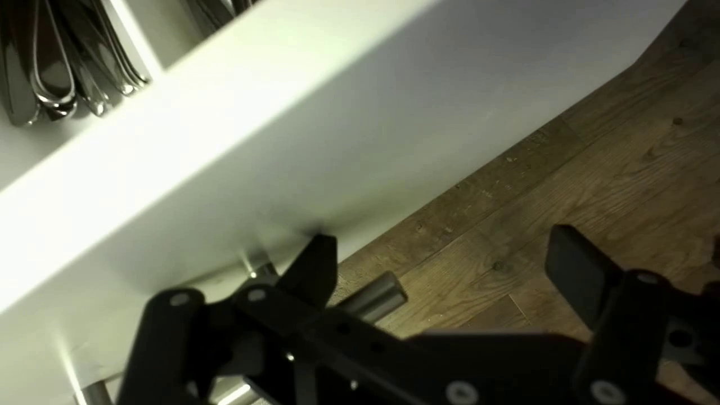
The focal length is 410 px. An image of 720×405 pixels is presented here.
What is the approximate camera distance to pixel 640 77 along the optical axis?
0.903m

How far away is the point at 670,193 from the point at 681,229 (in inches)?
3.02

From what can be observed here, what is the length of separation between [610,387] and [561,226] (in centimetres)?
9.3

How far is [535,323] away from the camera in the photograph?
851mm

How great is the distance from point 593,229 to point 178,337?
36.77 inches

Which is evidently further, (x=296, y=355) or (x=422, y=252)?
(x=422, y=252)

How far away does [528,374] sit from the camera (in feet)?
0.277

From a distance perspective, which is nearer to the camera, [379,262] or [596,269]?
[596,269]

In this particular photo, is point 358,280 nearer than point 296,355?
No

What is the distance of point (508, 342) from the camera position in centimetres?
9.4

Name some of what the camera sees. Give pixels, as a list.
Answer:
- handle [376, 298]

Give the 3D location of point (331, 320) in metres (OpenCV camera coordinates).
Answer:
(-0.007, 0.026, 0.092)

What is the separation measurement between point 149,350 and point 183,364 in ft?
0.036

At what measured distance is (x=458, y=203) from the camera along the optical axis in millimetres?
937

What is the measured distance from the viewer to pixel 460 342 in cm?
9.4

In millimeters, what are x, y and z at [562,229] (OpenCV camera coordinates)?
(74, 10, 152)

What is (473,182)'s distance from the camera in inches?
37.01

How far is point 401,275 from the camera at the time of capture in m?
0.930
